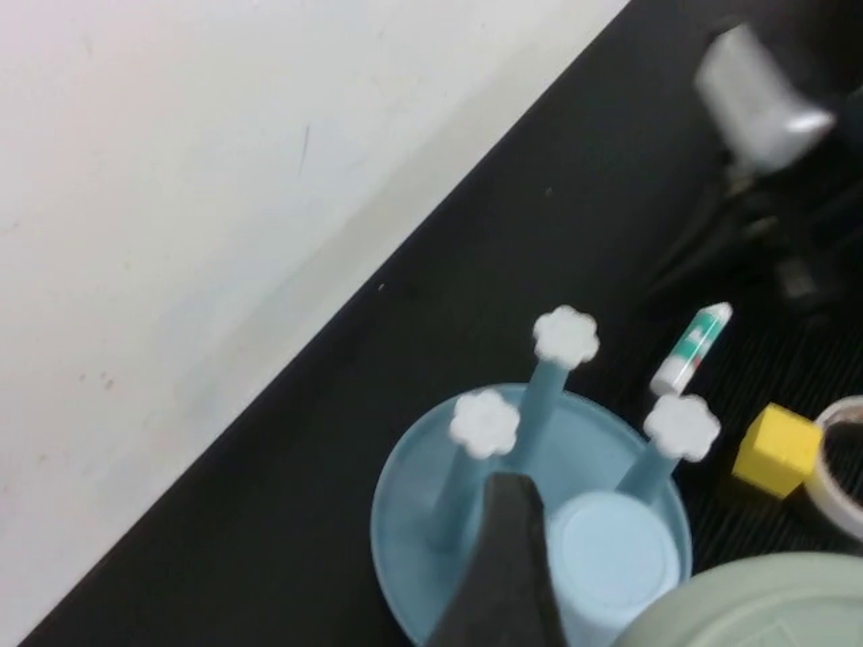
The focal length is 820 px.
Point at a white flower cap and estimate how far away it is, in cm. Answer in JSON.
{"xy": [483, 423], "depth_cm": 36.5}
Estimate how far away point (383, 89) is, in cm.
45.2
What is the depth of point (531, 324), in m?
0.570
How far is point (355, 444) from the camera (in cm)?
52.5
